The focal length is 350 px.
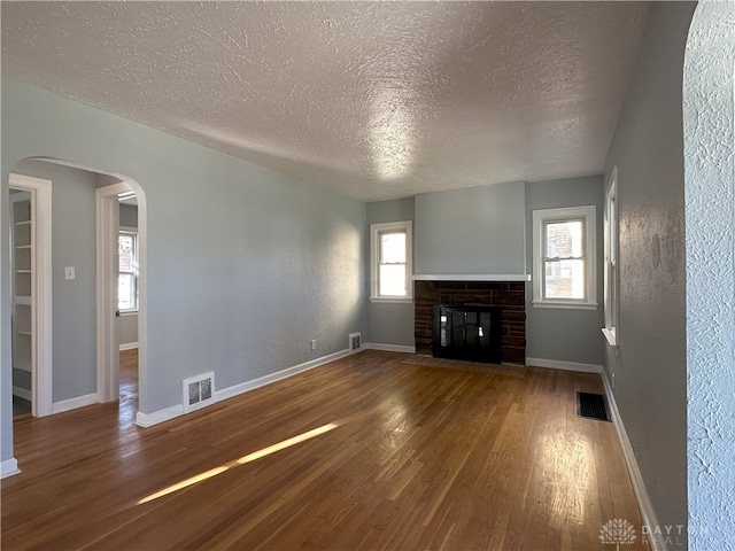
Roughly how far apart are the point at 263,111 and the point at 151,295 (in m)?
1.77

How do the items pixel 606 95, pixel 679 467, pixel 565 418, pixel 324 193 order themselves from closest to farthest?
1. pixel 679 467
2. pixel 606 95
3. pixel 565 418
4. pixel 324 193

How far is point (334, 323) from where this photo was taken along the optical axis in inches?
208

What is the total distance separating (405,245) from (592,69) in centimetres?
386

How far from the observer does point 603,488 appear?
80.6 inches

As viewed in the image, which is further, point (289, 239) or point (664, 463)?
point (289, 239)

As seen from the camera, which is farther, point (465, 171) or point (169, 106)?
point (465, 171)

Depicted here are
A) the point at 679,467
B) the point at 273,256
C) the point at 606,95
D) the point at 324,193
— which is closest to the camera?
the point at 679,467

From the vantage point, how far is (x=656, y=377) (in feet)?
5.04

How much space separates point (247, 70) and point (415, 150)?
1863mm

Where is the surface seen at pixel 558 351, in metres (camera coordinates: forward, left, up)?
(4.71, -2.55, -1.02)

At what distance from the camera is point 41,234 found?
3.11 metres

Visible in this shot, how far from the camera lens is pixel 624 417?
2520 mm

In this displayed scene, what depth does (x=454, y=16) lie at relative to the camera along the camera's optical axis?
5.53 feet

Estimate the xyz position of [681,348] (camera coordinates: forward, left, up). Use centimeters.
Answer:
(117, -104, -24)

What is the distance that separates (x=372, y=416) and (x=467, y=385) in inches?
55.1

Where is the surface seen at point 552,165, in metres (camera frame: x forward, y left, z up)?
(4.09, -2.15, 1.27)

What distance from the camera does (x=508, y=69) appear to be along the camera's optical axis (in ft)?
7.00

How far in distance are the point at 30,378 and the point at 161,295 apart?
1.73m

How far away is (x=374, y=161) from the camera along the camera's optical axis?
12.7ft

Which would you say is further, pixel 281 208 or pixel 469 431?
pixel 281 208

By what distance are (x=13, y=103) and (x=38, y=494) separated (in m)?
2.37

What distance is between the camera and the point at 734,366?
106 cm
